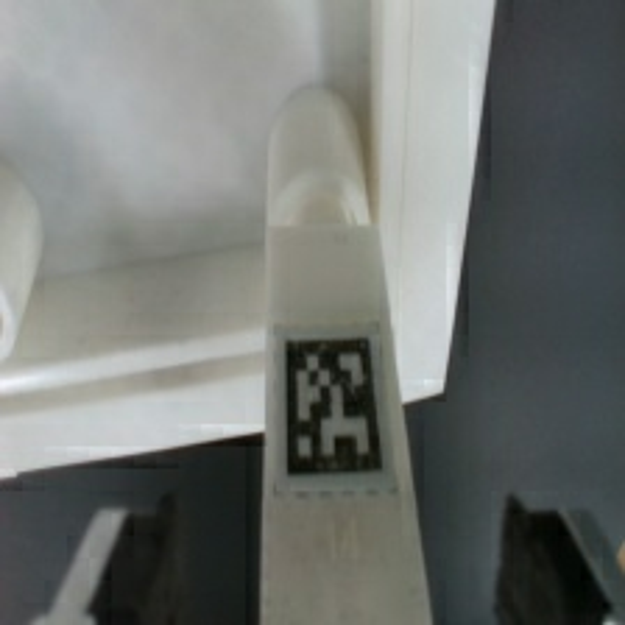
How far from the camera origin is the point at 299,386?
102 millimetres

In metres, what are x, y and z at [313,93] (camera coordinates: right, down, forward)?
(-0.001, -0.040, 0.145)

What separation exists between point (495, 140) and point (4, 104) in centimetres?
16.7

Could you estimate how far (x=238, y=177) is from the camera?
0.16m

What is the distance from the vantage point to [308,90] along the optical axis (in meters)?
0.15

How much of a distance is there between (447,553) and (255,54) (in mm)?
228

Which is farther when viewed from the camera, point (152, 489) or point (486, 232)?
point (152, 489)

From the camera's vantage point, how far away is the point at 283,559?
0.07m

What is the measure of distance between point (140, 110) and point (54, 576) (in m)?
0.21

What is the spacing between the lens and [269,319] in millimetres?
109

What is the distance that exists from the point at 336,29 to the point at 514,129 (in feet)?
0.23

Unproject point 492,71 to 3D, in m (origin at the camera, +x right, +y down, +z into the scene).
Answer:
(0.059, -0.045, 0.149)

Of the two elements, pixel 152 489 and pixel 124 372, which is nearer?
pixel 124 372

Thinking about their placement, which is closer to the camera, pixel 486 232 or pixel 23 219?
pixel 23 219

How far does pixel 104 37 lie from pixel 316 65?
2.58 inches

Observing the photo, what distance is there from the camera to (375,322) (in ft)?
0.36

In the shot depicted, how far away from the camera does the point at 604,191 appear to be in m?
0.17

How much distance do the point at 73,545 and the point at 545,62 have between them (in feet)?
0.90

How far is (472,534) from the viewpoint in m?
0.28

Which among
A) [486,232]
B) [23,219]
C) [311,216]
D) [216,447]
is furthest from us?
[216,447]

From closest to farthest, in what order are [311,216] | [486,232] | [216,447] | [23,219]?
[311,216], [23,219], [486,232], [216,447]

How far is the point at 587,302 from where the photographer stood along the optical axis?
199 millimetres

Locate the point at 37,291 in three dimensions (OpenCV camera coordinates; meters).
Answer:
(-0.108, -0.004, 0.170)
